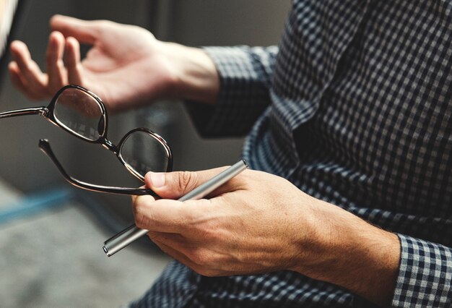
The camera's distance to the eyeglass temple arm at <88, 185> comes out to 65 cm.
As the crow flies, the eyeglass temple arm at <88, 185> to the silver pen at <192, 194> is 8 cm.
From where the picture was taken, the surface at <307, 48> is about 89 cm away.
Of the silver pen and the surface at <294, 80>, nearest the camera position is the silver pen.
distance from the surface at <294, 80> to the surface at <307, 48> is roughly 4 cm
From where the picture was taken, the surface at <340, 260> is about 71 cm away.
Judging by eye, the surface at <331, 240> is 70 cm from the camera.
